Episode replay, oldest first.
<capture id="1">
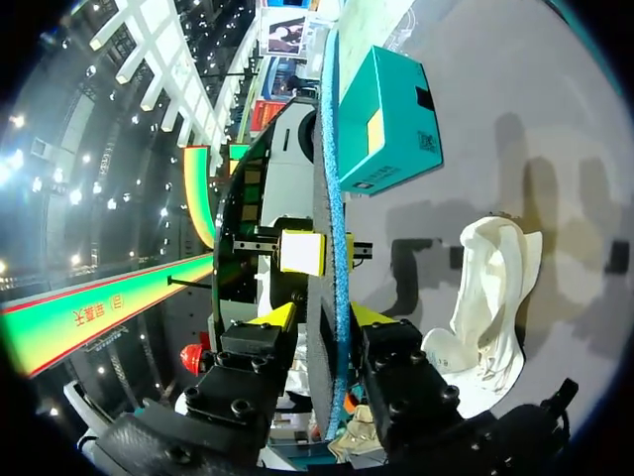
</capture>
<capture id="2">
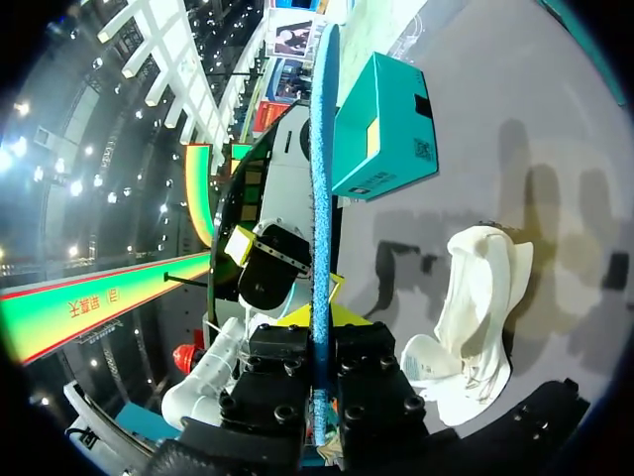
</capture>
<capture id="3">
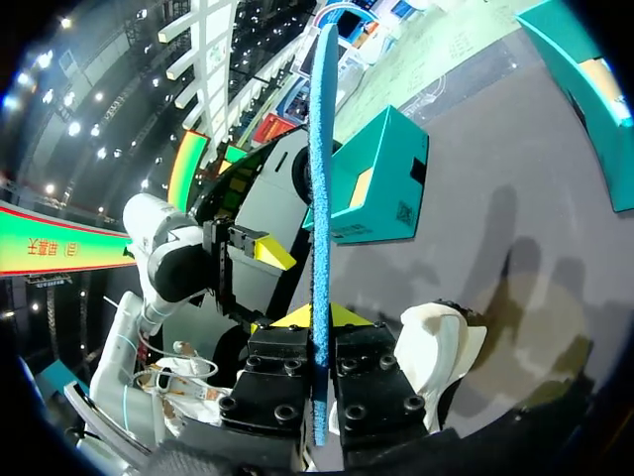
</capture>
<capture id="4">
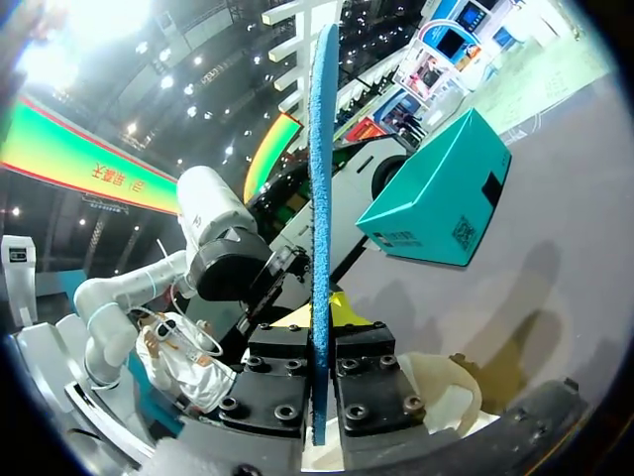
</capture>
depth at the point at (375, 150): 2.7 meters
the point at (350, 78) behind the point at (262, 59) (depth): 2.1 meters
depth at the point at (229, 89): 4.9 meters
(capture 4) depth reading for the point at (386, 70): 6.6 meters
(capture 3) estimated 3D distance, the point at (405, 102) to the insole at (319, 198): 3.1 meters
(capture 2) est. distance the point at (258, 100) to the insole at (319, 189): 8.4 meters
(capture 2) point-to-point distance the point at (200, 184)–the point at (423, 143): 7.3 meters
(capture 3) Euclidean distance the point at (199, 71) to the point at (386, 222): 7.7 meters
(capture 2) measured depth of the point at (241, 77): 6.3 meters
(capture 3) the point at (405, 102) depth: 2.4 meters
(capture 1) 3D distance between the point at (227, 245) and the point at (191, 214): 5.0 meters
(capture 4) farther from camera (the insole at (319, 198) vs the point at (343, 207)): the point at (343, 207)
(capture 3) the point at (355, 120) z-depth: 4.1 meters
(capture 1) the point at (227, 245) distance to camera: 2.5 meters
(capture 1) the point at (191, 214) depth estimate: 6.2 meters
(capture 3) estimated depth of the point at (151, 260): 0.2 meters
